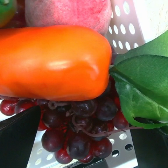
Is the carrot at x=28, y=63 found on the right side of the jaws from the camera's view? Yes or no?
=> no
